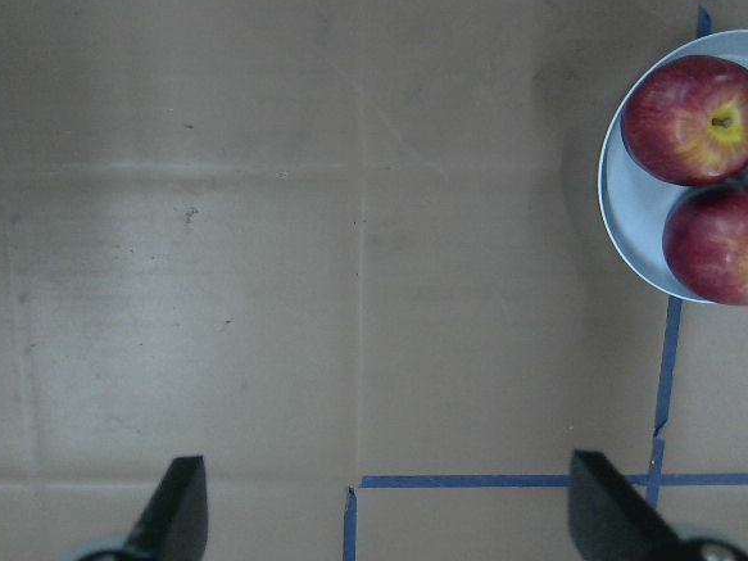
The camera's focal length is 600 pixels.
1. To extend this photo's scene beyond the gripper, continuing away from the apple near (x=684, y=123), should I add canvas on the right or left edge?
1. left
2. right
1.
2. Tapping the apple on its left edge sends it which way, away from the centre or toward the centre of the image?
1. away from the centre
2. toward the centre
1.
